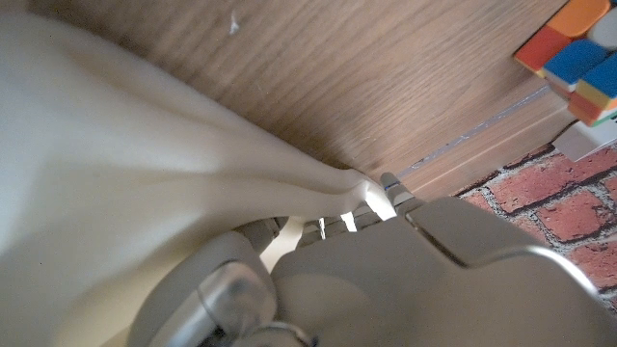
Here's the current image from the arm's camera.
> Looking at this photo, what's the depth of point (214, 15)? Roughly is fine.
0.08m
